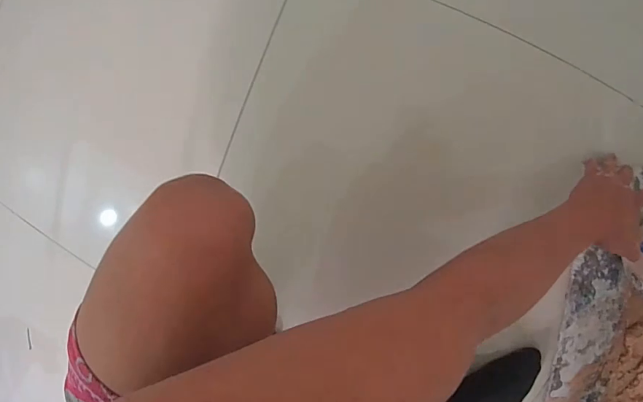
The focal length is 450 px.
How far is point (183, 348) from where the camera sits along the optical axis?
28.9 centimetres

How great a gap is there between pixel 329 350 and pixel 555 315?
51.6 cm

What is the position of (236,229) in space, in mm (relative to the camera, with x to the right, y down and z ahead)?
(-66, 23, 347)

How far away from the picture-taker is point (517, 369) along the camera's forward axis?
589mm

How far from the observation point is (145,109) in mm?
655

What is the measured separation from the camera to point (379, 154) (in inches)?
23.97

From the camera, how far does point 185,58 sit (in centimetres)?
62.5

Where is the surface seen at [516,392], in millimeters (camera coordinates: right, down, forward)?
(295, 293, 593)

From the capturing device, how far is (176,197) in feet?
1.087

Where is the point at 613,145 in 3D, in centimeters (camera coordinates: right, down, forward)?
(45.1, -7.8, 58.4)

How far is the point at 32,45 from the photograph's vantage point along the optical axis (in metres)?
0.661

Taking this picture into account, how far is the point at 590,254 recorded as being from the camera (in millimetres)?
558

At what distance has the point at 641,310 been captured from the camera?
0.554 m
